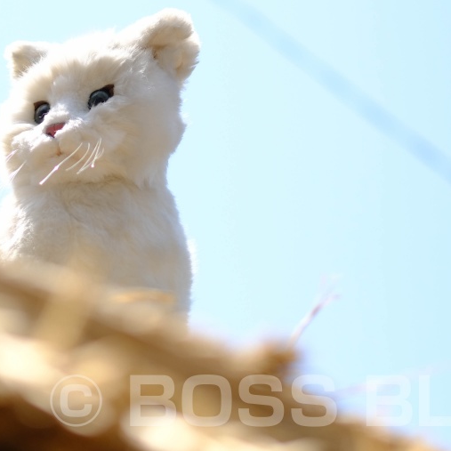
Input: Compute the depth of the white cat plush toy @ (98,154) in camera coordinates. Report lengths in feet.
Output: 4.4 feet
